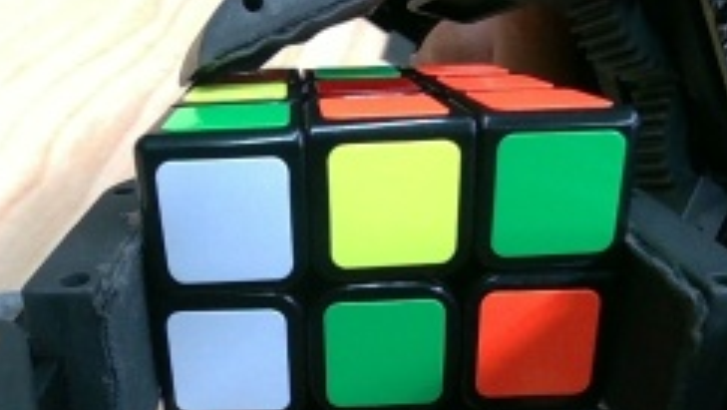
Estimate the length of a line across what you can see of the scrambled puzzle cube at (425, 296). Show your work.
Physical size: about 6.1 cm
Edges: (151, 296), (608, 296)
Size in the image = 608 - 151 = 457 px
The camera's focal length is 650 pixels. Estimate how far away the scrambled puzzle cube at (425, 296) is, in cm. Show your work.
Depth = focal length * physical size / size in the image = 650 * 6.1 / 457 = 8.7 cm
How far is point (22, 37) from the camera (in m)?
0.259
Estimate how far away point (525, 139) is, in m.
0.079
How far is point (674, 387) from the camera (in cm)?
7.4
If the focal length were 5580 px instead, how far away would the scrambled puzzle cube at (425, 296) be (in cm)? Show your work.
Depth = focal length * physical size / size in the image = 5580 * 6.1 / 457 = 74.5 cm
